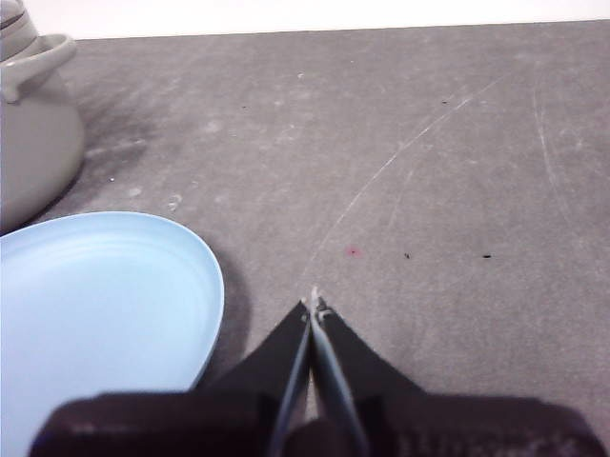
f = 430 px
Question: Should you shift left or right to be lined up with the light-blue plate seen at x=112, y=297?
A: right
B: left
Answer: B

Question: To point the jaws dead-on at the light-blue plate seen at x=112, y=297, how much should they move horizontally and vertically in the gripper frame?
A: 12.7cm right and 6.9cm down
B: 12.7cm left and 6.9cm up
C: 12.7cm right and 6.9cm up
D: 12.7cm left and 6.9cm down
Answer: D

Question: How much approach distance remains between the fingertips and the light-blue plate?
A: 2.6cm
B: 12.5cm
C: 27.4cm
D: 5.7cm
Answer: B

